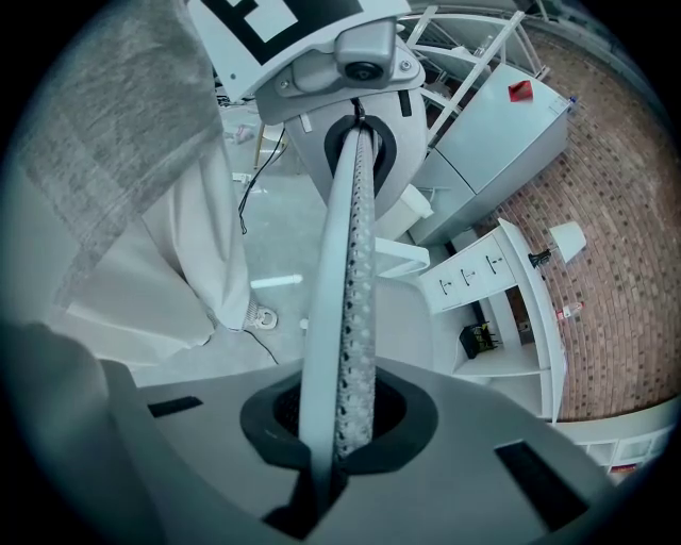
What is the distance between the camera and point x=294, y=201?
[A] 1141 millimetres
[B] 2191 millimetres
[A] 1141 millimetres
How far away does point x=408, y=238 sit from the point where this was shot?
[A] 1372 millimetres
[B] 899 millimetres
[A] 1372 millimetres
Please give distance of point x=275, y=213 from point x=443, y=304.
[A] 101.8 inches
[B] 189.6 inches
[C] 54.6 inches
[C] 54.6 inches
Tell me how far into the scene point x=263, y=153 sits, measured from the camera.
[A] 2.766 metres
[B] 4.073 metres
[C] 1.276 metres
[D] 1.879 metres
[C] 1.276 metres
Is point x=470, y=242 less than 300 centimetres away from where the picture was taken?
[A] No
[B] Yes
[B] Yes
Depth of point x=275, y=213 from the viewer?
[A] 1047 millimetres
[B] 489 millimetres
[A] 1047 millimetres
